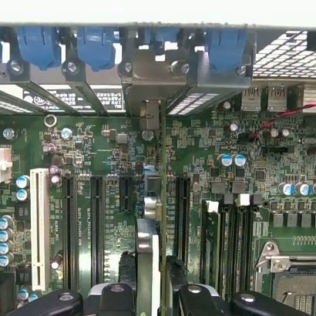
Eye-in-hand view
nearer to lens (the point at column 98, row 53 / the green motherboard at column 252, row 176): The point at column 98, row 53
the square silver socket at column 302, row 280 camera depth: 23 cm
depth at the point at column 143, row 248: 15 cm
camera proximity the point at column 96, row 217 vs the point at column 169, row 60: The point at column 169, row 60
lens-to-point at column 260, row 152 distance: 23 cm
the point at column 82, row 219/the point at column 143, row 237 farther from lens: The point at column 82, row 219
